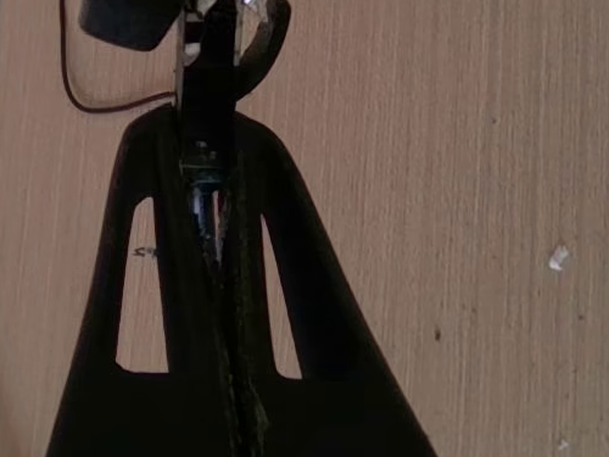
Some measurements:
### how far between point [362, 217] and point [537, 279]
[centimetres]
Best guess: 8.7 centimetres.

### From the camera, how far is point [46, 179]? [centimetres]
That's 51.9 centimetres.

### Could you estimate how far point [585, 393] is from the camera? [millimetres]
Maybe 375 millimetres.

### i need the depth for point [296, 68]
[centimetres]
The depth is 45.3 centimetres.

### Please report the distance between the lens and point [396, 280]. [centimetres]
41.4 centimetres, roughly.

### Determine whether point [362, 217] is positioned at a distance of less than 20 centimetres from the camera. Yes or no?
no

